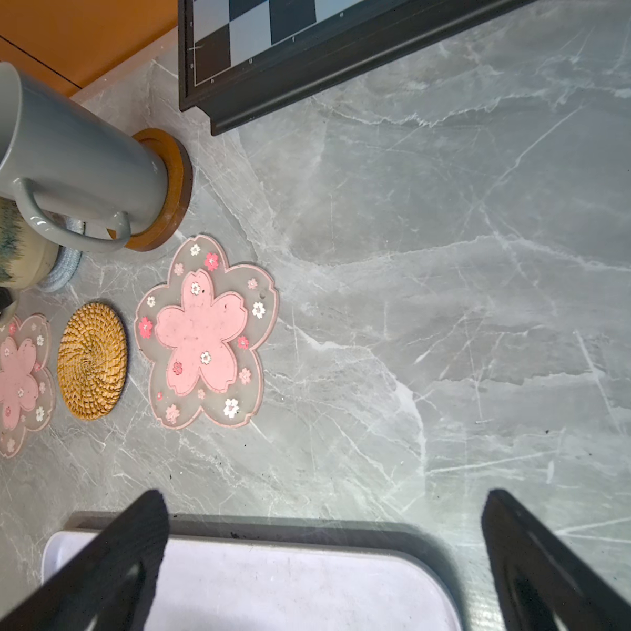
1. If pixel rows were numbered from the bottom of the photo upward, which of the tan rattan round or the tall grey mug would sit on a higher-numbered row?
the tall grey mug
2. If you swept your gaze across the photo from one side edge to the other, which edge, left or right, should you start from to reach the tan rattan round as early as possible?
left
3. Was the camera aimed too far right to have the tall grey mug centred?
yes
4. Viewing this photo on a small screen that starts at the top and scrolls down, which of the brown ringed disc or the tan rattan round comes into view last?
the tan rattan round
5. In a horizontally flipped copy of this photo, is the tall grey mug to the left or right of the brown ringed disc?
right
